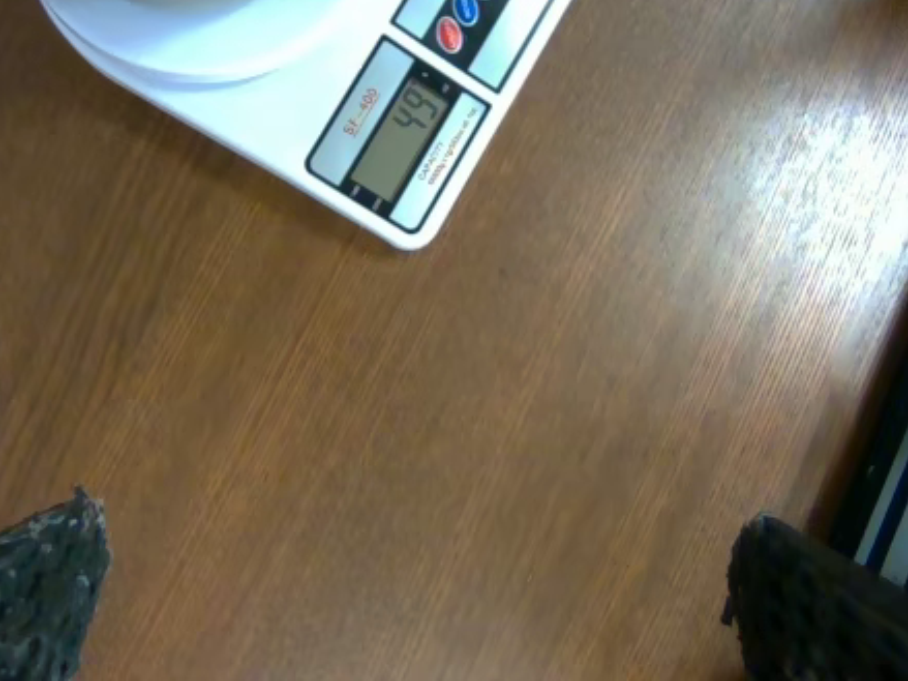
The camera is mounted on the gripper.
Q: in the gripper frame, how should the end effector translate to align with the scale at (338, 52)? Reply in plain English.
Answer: 3.8 cm to the left and 4.5 cm up to line up with the scale.
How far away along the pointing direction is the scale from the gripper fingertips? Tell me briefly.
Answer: Roughly 22.9 cm.
